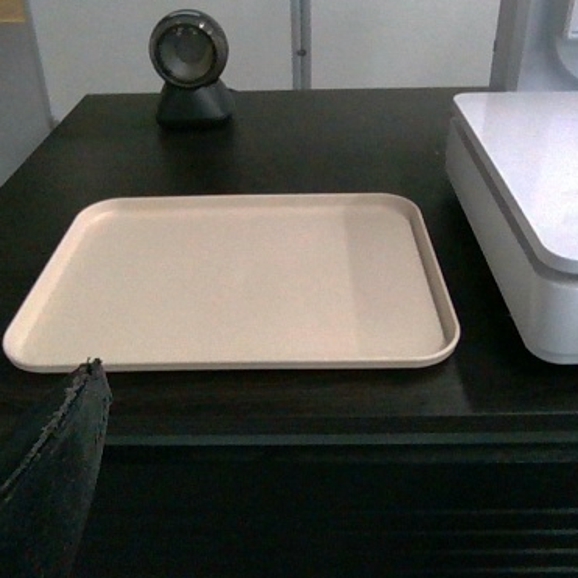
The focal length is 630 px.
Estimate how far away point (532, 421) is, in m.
0.367
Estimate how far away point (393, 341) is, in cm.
41.8
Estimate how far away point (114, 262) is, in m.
0.508
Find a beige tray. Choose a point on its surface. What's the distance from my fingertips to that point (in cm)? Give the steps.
Where the fingertips would meet: pixel (356, 369), depth ≈ 10.0 cm
Beige tray: pixel (222, 282), depth ≈ 48.1 cm
Ahead = object depth - fingertip depth = 48.1 - 10.0 = 38.1 cm
Right of the fingertips ≈ -7.0 cm
Down from the fingertips ≈ 2.0 cm
Straight-line distance = √(ahead² + right² + down²) = √(38.1² + (-7.0)² + 2.0²) = 38.8 cm
